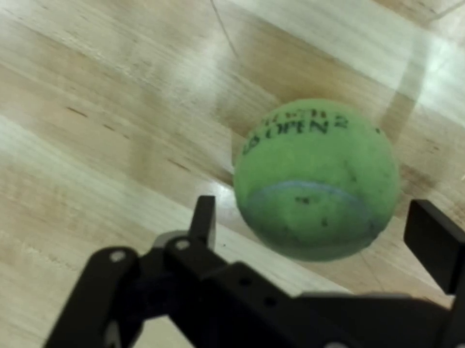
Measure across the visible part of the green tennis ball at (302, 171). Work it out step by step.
True size ≈ 6.1 cm
Edge pixels: (250, 132), (381, 231)
Apparent size = √((381 − 250)² + (231 − 132)²) = 164 px
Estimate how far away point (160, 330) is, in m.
0.25
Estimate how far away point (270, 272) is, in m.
0.22
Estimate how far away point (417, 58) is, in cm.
15.7
